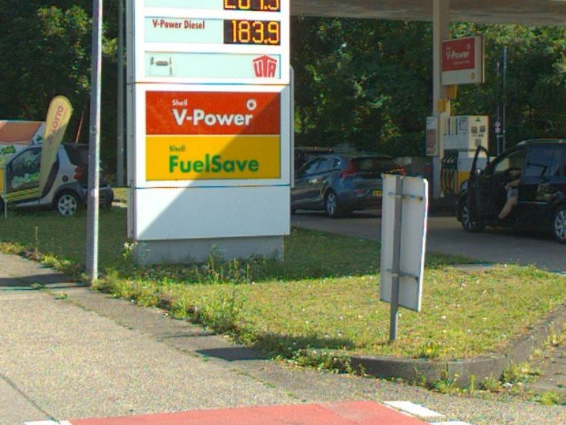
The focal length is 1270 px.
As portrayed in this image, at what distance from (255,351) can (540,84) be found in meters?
34.6

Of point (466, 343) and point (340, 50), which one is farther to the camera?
point (340, 50)

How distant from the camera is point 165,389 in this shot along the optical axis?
8658mm

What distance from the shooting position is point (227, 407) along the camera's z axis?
313 inches

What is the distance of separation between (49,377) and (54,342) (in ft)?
5.23

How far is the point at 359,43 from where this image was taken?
48807mm

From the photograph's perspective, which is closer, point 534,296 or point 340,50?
point 534,296

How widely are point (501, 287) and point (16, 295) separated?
5.39 meters

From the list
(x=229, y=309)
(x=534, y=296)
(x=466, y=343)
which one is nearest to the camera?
(x=466, y=343)

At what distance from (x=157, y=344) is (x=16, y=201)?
16.9 meters

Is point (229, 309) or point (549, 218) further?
point (549, 218)

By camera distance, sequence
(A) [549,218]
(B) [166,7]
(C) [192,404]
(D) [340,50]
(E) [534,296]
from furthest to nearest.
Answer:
(D) [340,50] > (A) [549,218] > (B) [166,7] > (E) [534,296] > (C) [192,404]

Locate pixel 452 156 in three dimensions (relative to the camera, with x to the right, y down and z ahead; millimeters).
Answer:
(3887, -1218, 28995)

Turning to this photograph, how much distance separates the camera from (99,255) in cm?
1801

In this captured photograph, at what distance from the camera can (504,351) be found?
33.2ft

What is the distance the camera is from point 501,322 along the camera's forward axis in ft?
37.3

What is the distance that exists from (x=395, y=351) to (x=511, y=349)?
0.99m

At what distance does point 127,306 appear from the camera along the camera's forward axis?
13.2m

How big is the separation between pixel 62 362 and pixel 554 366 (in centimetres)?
391

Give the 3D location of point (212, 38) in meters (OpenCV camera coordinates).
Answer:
(-0.86, -2.05, 15.72)

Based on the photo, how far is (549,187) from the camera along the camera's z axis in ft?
68.3

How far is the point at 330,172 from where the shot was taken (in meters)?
28.2

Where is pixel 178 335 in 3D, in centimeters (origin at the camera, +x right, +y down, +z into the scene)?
(-90, 102, 1118)
